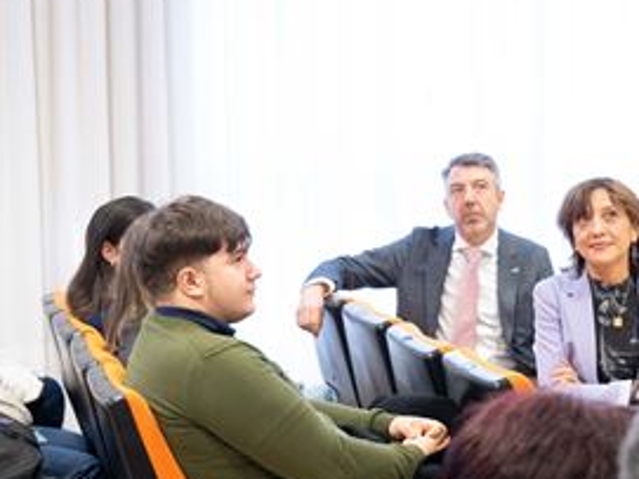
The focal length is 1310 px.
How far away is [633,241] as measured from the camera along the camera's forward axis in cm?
338

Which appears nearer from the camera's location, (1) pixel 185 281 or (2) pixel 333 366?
(1) pixel 185 281

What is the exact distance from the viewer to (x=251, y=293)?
102 inches

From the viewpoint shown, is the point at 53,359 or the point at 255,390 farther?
the point at 53,359

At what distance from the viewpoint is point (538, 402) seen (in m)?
1.33

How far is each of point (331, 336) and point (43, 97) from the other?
1366 millimetres

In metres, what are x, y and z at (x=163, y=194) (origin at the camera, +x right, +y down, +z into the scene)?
(-0.54, -0.16, 4.59)

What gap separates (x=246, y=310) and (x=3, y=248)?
2.03 meters

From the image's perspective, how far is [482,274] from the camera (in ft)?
13.3

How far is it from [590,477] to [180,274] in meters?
1.44

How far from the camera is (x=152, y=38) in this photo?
452cm

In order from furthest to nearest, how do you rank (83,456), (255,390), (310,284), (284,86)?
(284,86) > (310,284) > (83,456) > (255,390)

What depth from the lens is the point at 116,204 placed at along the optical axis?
3.56 m

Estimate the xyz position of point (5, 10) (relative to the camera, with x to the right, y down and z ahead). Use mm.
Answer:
(-1038, -756, 4375)

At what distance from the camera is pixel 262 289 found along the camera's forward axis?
468cm

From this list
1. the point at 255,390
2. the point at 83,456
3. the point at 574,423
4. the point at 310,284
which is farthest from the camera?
the point at 310,284

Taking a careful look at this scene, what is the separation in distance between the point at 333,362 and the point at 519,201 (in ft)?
4.26

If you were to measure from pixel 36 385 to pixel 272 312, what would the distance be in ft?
4.42

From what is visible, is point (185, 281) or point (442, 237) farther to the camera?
point (442, 237)

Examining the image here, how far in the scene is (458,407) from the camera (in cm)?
288

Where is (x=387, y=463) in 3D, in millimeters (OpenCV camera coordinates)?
(130, 427, 2469)

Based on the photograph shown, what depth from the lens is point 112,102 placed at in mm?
4542

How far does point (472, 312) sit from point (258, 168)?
1.06 meters
